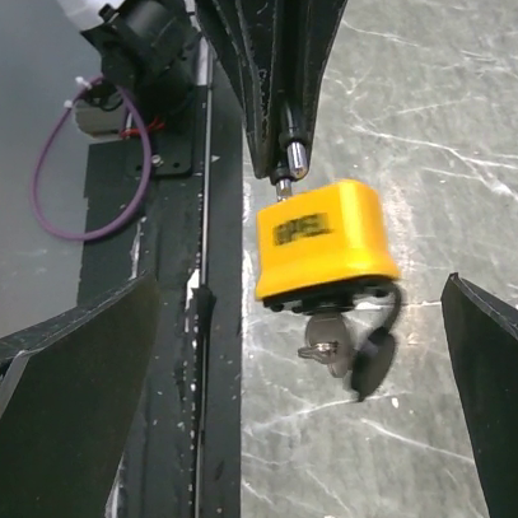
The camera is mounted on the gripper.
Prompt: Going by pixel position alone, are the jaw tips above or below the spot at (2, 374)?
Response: above

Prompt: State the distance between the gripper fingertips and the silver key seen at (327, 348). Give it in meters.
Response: approx. 0.03 m

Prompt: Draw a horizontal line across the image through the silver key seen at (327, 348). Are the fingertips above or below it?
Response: above

